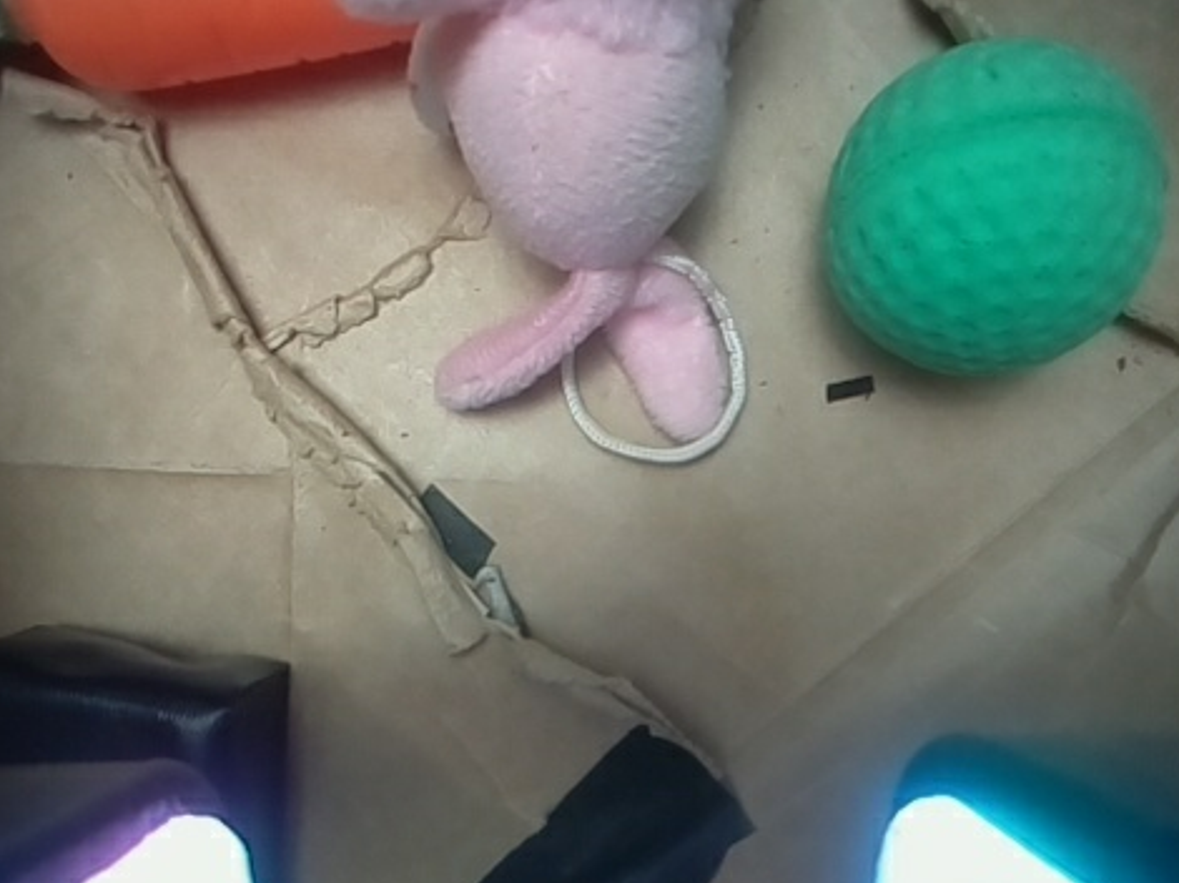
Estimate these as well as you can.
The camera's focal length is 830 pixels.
How much is the width of the green ball in centimetres?
3.8 cm.
which one is more distant the green ball or the black box
The black box.
Q: distance between the green ball at (994, 206) and the pink plush toy at (573, 94) in centimetres?
4.8 cm.
